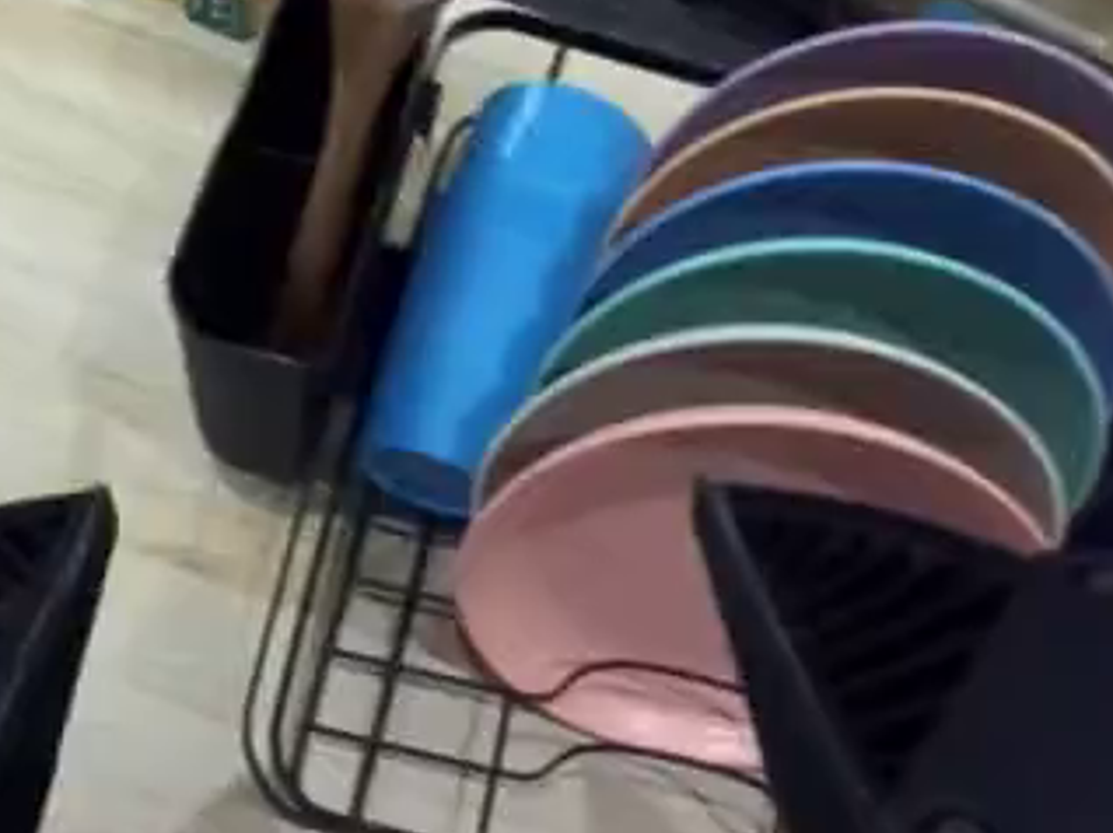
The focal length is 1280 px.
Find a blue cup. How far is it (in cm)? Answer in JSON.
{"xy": [523, 211], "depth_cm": 44.4}
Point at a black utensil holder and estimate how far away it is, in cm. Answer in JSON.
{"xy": [267, 390], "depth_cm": 37.8}
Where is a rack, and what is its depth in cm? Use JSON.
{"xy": [414, 761], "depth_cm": 44.4}
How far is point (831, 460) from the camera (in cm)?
35.6
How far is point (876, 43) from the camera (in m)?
0.388
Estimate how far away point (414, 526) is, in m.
0.483
